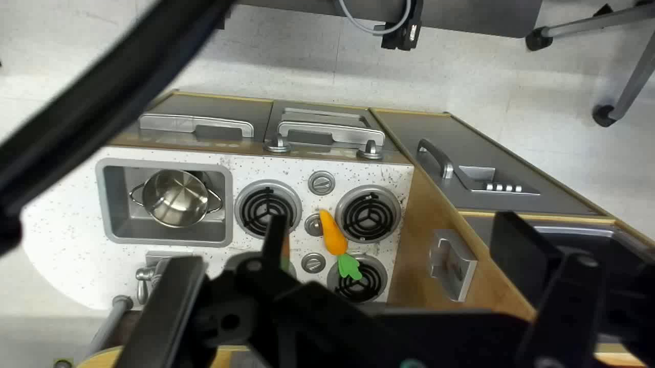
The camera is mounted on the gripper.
the silver pot real width: 12.7 cm.
the burner at (x=367, y=213) est. width: 12.6 cm.
viewer distance to the burner at (x=367, y=213): 75.6 cm.
